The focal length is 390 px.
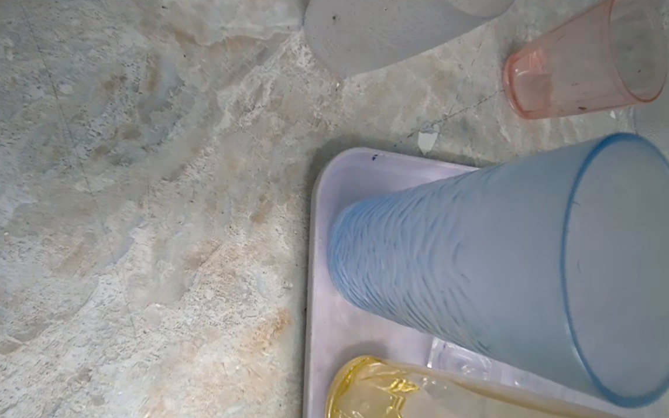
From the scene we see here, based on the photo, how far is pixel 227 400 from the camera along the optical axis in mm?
208

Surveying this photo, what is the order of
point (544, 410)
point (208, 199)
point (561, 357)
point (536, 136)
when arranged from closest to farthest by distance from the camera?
point (561, 357), point (544, 410), point (208, 199), point (536, 136)

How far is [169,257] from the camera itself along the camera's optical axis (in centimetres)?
19.6

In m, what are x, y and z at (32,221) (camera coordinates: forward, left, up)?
(0.164, 0.140, -0.005)

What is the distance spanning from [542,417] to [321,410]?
12.5 centimetres

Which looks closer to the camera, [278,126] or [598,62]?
[278,126]

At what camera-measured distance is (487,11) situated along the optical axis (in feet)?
0.614

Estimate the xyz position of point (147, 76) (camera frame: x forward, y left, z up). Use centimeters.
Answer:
(19.6, 9.9, 6.5)

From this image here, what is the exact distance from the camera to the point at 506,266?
136 mm

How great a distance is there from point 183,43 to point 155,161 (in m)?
0.064

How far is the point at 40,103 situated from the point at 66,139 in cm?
1.9

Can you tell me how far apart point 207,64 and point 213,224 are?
8.4 centimetres

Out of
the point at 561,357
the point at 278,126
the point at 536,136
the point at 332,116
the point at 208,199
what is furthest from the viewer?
the point at 536,136

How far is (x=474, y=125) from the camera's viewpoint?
32.8 cm

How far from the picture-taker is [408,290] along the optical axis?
18.1 cm

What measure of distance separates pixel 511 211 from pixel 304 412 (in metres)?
0.157

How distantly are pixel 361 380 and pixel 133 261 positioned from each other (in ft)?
0.460

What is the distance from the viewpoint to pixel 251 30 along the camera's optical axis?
23.0 cm

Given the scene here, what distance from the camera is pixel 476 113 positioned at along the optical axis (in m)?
0.330

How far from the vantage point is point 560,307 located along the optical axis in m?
0.122

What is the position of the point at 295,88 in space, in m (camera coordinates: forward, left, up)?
(0.244, 0.026, 0.069)

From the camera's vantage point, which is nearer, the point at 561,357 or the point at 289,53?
the point at 561,357

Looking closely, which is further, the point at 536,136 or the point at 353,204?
the point at 536,136
